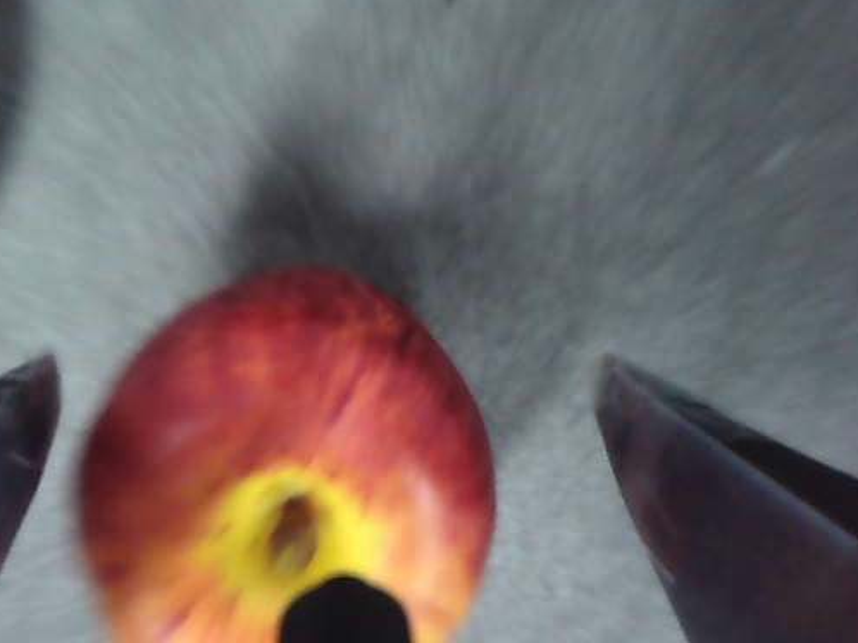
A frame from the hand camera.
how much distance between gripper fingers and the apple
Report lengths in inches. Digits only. 1.1
